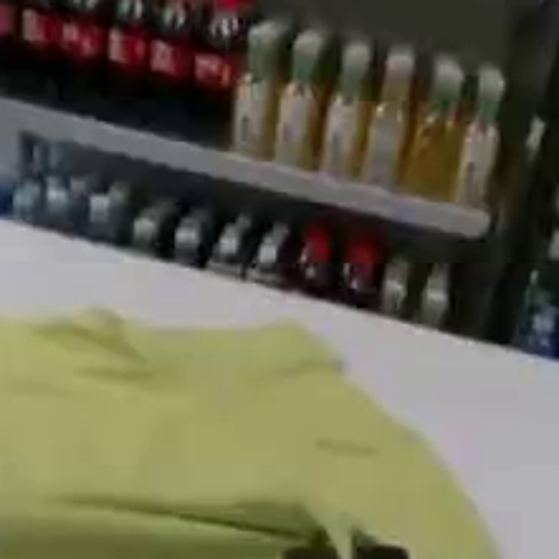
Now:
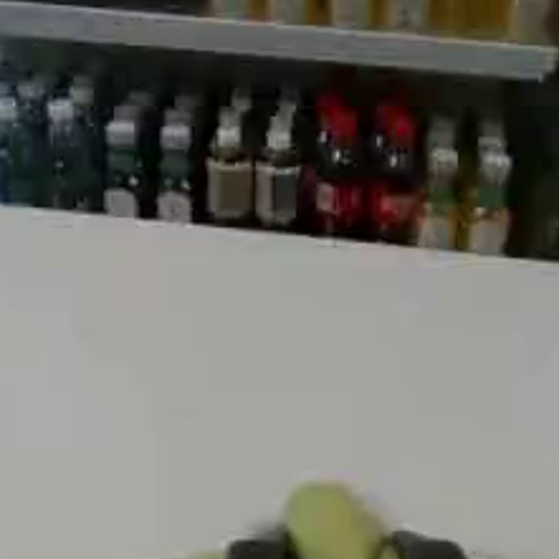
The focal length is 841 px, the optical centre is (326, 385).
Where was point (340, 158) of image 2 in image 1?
[313, 274]
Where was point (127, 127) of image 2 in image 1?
[150, 225]
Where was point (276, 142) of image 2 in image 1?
[265, 255]
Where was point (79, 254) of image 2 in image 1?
[123, 257]
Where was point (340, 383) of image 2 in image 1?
[249, 332]
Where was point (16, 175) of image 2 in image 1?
hidden
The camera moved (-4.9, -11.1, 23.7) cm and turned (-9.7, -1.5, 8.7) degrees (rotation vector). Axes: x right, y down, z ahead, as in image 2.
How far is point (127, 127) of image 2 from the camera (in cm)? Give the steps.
Same point in image 1: (150, 225)
Lens distortion: small
With the camera's turn undone = (150, 225) rotated by (9.7, 1.5, -8.7) degrees = (131, 102)
Disparity in y = 102 - 127 = -25 px
Pixels from centre = 102 - 385 = -283 px
Depth = (focal length * move down - pixels from centre * move ahead) / disparity = (841 * (-11.1) - (-283) * 23.7) / (-25) = (-9335.1 - (-6707.1)) / (-25) = -2628 / (-25) = 105.1 cm
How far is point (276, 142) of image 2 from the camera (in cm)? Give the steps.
Same point in image 1: (265, 255)
Lens distortion: small
With the camera's turn undone = (265, 255) rotated by (9.7, 1.5, -8.7) degrees = (254, 114)
Disparity in y = 114 - 142 = -28 px
Pixels from centre = 114 - 385 = -271 px
Depth = (focal length * move down - pixels from centre * move ahead) / disparity = (841 * (-11.1) - (-271) * 23.7) / (-28) = (-9335.1 - (-6422.7)) / (-28) = -2912.4 / (-28) = 104.0 cm
